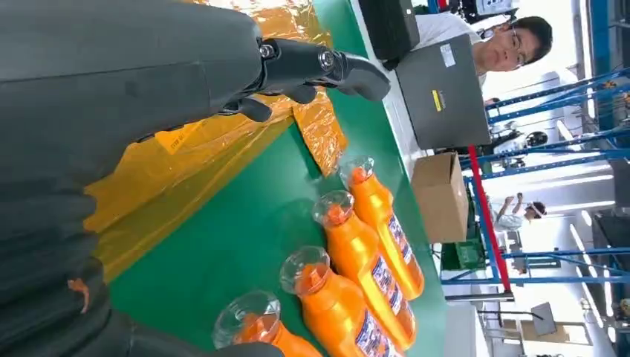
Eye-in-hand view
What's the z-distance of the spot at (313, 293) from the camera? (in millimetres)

323 mm

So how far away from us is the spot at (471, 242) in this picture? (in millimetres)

2691 mm

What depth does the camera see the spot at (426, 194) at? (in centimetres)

89.9 cm

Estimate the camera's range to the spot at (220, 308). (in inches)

10.9 in

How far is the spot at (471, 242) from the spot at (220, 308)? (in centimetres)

281.2 cm

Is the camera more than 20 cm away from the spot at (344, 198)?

yes

